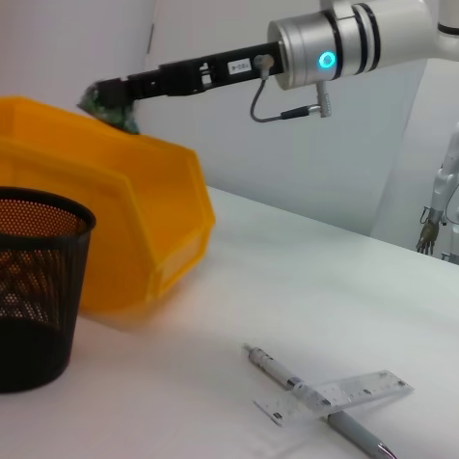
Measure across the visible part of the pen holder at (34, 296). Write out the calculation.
Real size ≈ 12.3 cm
Opposite edges: (48, 193), (48, 383)
Size in the image = 383 - 193 = 190 px
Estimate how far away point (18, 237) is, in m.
0.321
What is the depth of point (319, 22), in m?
0.479
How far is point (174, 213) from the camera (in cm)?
55.3
